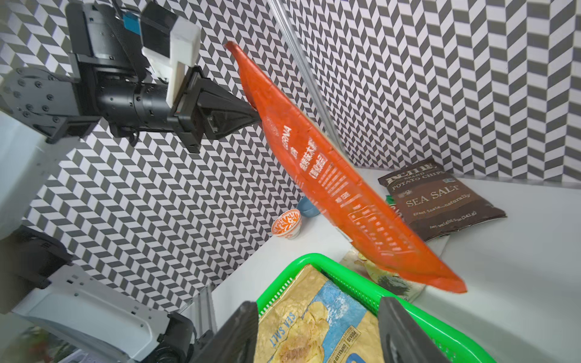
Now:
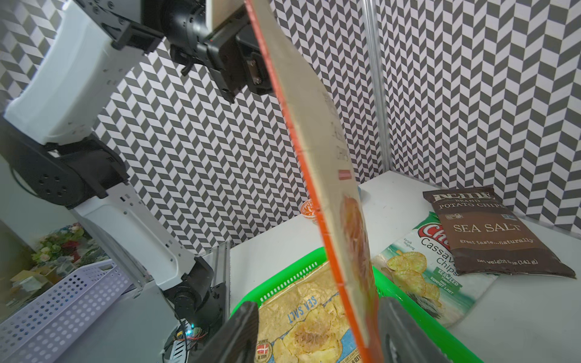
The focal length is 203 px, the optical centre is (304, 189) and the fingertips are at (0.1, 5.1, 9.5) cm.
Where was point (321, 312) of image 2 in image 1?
[301, 325]
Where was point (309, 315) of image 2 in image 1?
[290, 332]
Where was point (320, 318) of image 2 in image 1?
[301, 330]
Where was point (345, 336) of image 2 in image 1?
[325, 339]
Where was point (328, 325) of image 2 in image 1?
[309, 335]
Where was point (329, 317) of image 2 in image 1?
[309, 326]
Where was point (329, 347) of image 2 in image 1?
[312, 355]
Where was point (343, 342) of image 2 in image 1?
[324, 346]
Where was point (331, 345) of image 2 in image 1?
[314, 353]
